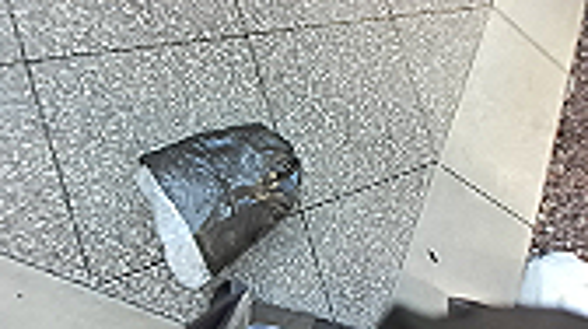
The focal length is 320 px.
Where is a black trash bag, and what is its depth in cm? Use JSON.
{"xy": [225, 173], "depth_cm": 72.7}
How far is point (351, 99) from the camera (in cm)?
109.0
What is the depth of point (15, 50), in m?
0.72
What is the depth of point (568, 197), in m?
1.50
